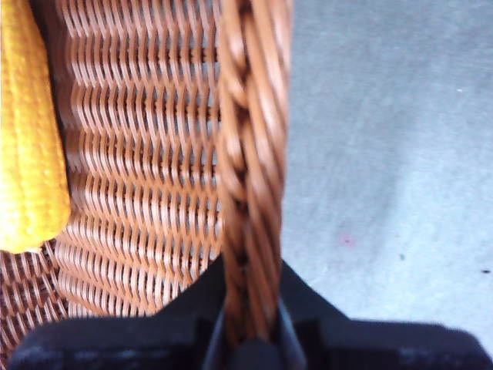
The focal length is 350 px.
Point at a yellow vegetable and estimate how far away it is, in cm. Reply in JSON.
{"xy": [35, 200], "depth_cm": 18.7}
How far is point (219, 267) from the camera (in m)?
0.106
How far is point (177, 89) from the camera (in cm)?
16.6
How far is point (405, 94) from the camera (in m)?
0.220
